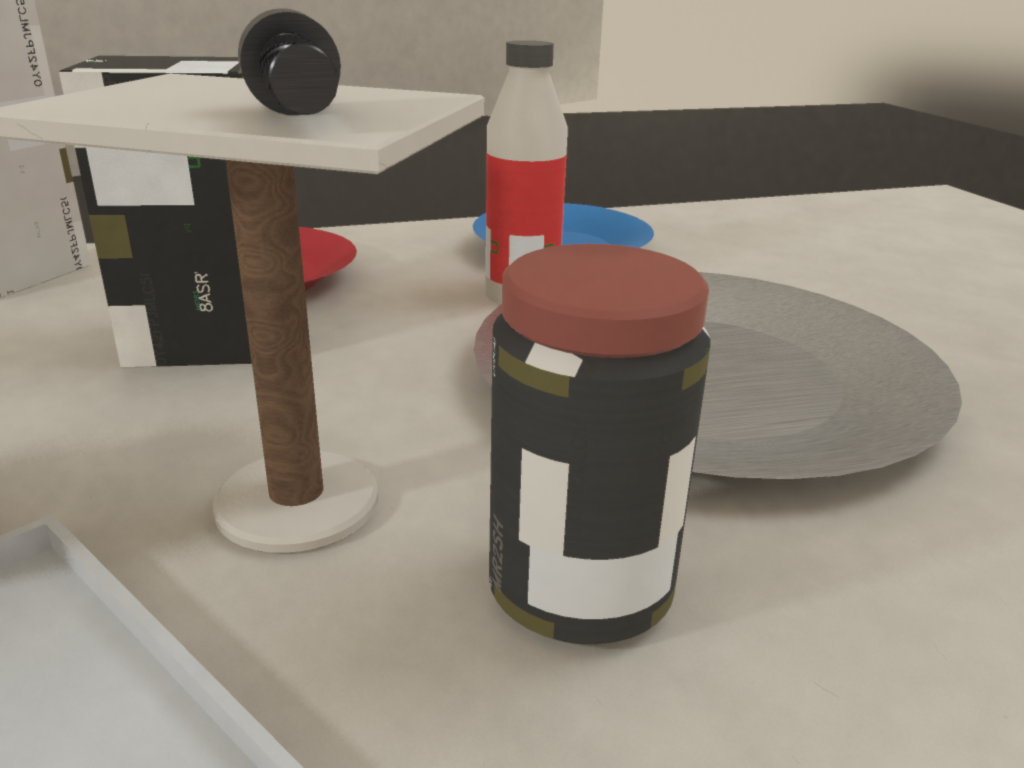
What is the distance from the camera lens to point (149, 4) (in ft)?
11.595

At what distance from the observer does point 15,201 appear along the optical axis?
573 millimetres

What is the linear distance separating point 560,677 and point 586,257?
5.64 inches

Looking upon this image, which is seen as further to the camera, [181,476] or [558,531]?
[181,476]

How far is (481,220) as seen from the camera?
2.310ft

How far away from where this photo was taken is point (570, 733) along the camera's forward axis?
269 mm

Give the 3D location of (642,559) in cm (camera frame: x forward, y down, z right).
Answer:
(28.4, 5.9, 4.4)

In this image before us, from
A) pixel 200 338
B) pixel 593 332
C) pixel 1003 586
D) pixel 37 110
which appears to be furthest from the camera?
pixel 200 338

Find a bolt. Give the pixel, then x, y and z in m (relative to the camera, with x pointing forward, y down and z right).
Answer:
(289, 62), at (0.237, -0.090, -0.062)

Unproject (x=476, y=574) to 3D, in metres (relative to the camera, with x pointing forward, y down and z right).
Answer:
(0.336, 0.076, -0.014)

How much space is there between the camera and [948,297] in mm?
624

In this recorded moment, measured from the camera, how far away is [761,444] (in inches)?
16.42

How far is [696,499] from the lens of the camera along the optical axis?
1.267ft

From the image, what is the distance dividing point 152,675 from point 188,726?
28 millimetres

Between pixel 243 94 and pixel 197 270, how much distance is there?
0.590 feet

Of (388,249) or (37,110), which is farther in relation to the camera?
(388,249)

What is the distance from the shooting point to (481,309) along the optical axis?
581 mm

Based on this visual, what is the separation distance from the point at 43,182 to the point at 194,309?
0.208 m
